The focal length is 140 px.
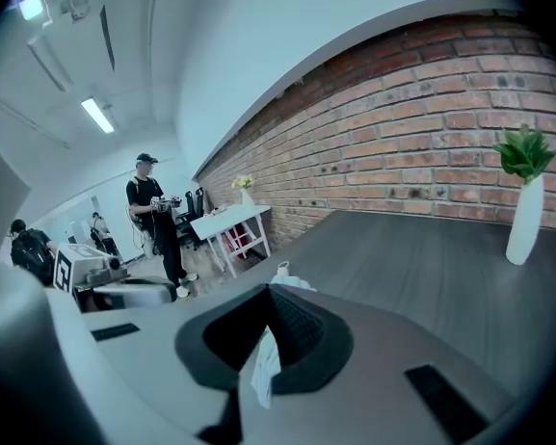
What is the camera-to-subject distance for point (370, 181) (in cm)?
56.2

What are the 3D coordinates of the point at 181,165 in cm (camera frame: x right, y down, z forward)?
(-251.1, -148.2, 316.6)

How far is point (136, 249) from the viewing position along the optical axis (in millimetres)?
2653

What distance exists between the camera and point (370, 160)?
0.522 m

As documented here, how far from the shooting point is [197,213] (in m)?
3.074

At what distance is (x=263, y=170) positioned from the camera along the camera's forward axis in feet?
3.617

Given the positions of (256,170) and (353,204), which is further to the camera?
(256,170)

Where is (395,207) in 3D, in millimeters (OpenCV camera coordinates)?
(494, -56, 522)

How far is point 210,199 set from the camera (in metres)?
2.902

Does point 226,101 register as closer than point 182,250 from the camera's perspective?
Yes

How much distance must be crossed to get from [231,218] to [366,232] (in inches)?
39.77

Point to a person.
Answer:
(153,216)

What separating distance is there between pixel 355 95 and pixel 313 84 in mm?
219

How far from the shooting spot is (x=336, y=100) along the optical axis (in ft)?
1.611

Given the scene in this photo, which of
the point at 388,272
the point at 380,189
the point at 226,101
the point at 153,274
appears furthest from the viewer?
the point at 153,274

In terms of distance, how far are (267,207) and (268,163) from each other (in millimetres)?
372

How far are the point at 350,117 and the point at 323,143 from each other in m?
0.180

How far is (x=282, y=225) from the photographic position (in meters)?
1.211
